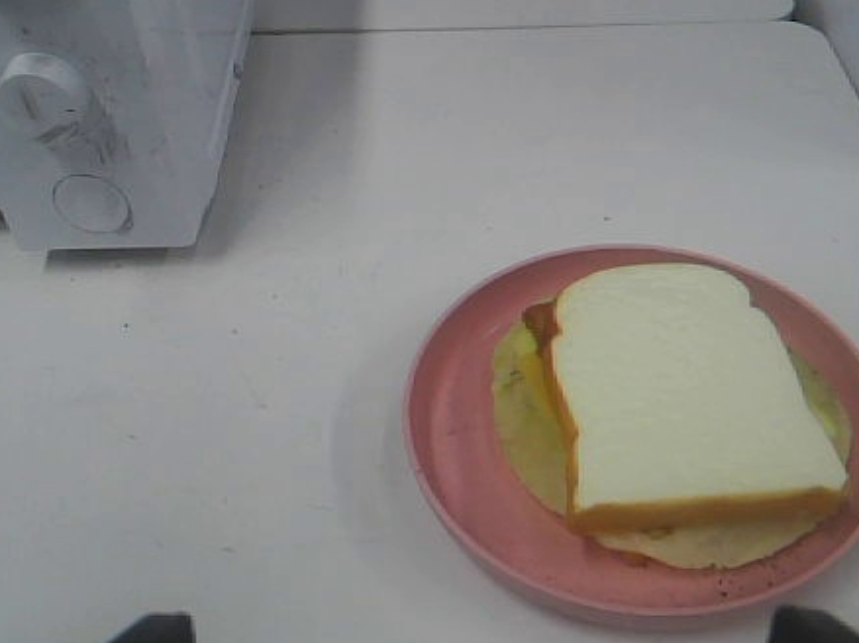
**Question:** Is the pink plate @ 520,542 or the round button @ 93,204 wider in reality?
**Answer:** The pink plate.

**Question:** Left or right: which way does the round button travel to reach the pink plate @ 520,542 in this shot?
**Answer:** Right.

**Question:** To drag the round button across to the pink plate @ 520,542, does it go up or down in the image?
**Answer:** Down.

